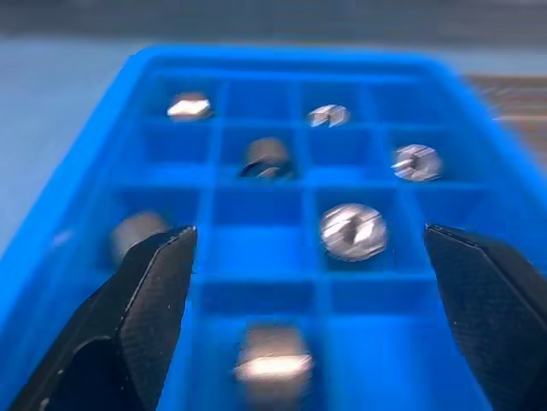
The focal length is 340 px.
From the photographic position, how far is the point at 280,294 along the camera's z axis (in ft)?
0.482

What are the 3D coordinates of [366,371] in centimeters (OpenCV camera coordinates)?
(3.8, 6.8, 13.9)

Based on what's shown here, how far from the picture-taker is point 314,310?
14.3cm

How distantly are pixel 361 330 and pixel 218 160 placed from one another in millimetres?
125

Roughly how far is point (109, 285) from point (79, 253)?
0.083 meters

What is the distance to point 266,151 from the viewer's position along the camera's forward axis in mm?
204

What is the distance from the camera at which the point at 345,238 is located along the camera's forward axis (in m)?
0.173

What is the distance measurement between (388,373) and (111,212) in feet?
0.469

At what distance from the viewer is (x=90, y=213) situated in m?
0.146

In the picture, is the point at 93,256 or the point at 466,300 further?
the point at 93,256

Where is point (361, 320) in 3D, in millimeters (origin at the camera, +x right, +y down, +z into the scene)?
(39, 51, 154)

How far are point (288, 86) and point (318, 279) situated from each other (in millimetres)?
152

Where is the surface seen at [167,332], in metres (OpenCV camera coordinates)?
(-0.024, 0.028, 0.076)

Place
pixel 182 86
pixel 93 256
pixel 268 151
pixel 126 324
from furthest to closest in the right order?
pixel 182 86 > pixel 268 151 > pixel 93 256 > pixel 126 324

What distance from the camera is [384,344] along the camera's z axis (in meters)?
0.146

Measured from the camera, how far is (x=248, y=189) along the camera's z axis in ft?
0.598

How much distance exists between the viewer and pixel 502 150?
0.568ft

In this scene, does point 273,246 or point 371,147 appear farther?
point 371,147

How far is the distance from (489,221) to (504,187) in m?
0.019

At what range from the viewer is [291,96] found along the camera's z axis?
244 mm

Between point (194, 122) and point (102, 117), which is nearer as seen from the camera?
point (102, 117)

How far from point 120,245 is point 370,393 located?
12.4 centimetres

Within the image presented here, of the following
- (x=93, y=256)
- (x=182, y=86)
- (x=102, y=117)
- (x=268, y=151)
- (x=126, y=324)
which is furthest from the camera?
(x=182, y=86)
